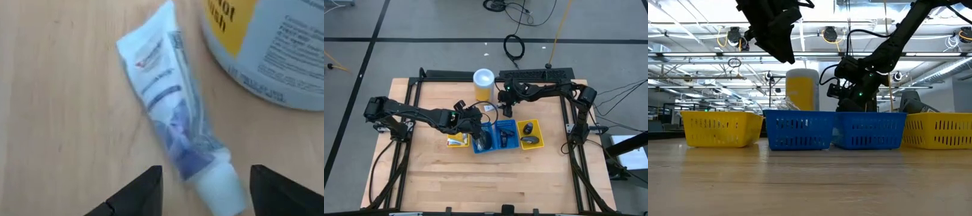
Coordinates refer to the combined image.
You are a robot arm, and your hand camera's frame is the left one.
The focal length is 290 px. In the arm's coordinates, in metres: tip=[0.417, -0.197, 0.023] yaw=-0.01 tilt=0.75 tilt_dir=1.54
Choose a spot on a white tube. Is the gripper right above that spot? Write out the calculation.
White tube: pixel (178, 120)
Where the gripper would land: (204, 180)
Gap right in the image ≈ -0.010 m
Gap up in the image ≈ 0.022 m
Image right, in the arm's axes = (cos(yaw), sin(yaw)) = (cos(-0.01), sin(-0.01)) = (1.000, -0.010)
Image up, in the arm's axes = (-sin(yaw), cos(yaw)) = (0.010, 1.000)
Move = gap right × image right + gap up × image up = -0.010 × (1.000, -0.010) + 0.022 × (0.010, 1.000) = (-0.010, 0.022) m
Goal = tip + move = (0.417, -0.197) + (-0.010, 0.022) = (0.407, -0.175) m
Length of the move = √((-0.010)² + 0.022²) = 0.024 m
Lined up (within 0.02 m)? 0.024 ≥ 0.02, so no
